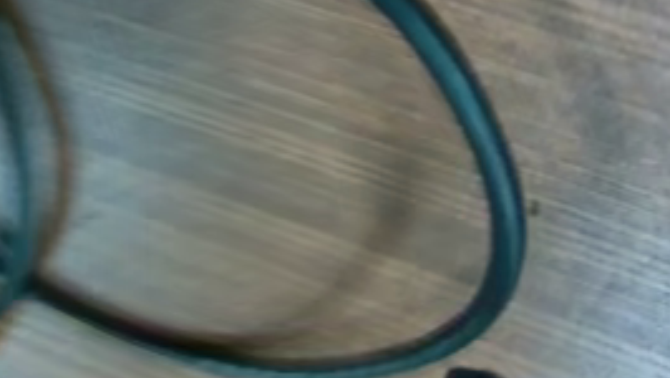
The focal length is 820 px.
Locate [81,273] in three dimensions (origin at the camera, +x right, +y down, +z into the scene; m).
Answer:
(-0.062, 0.021, 0.196)

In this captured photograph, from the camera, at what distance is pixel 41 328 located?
0.208 meters

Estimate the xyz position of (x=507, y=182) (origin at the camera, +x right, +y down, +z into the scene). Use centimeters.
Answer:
(3.2, -0.2, 16.6)

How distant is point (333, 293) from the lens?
0.613 ft

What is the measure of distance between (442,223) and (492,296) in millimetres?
20

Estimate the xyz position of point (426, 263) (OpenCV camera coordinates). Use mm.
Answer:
(18, 15, 179)

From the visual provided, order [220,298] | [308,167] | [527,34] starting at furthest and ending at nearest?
1. [220,298]
2. [308,167]
3. [527,34]

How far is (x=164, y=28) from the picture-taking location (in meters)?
0.158

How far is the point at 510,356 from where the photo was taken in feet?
0.620

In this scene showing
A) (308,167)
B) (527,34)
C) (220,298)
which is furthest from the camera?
(220,298)

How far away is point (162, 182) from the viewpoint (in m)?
0.178

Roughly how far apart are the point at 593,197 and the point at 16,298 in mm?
137

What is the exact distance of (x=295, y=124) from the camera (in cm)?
16.6

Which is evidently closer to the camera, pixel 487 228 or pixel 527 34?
pixel 527 34

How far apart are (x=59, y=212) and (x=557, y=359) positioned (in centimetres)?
11.4

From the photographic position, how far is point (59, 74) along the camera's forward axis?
16.7 centimetres

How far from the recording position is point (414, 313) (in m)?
0.187

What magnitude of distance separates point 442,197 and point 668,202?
40mm

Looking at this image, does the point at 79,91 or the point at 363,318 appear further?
the point at 363,318

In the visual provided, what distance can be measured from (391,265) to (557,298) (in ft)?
0.108

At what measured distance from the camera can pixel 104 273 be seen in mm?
194

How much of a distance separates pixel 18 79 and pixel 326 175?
70 mm
